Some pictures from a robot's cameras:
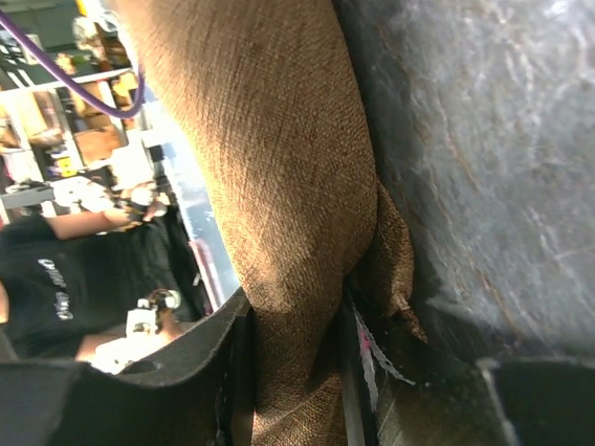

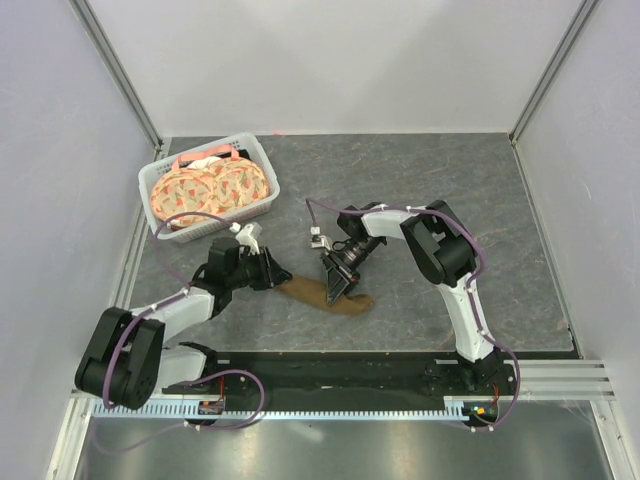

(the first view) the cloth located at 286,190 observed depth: 9.7 cm.
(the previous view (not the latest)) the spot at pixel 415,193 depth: 10.1 cm.
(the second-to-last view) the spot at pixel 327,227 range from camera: 10.2 cm.
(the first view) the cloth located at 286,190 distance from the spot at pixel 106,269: 108.0 cm.
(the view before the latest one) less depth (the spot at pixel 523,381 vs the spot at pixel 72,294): The spot at pixel 523,381.
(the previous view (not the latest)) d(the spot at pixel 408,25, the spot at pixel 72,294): 110.5 cm.
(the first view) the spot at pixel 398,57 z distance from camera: 9.1 cm.
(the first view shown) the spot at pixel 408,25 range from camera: 8.5 cm.
